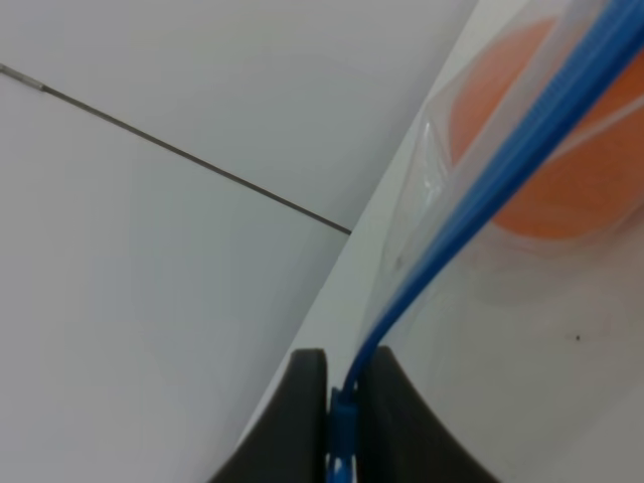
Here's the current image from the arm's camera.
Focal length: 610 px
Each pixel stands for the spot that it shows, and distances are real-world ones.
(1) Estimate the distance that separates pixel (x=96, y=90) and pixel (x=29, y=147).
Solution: 5.5 centimetres
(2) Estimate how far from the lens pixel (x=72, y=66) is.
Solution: 37.6 centimetres
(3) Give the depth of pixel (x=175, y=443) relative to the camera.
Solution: 45.2 centimetres
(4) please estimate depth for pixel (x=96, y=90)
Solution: 38.1 centimetres
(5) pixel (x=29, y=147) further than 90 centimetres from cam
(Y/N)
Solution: N
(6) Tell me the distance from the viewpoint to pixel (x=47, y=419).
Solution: 43.3 centimetres
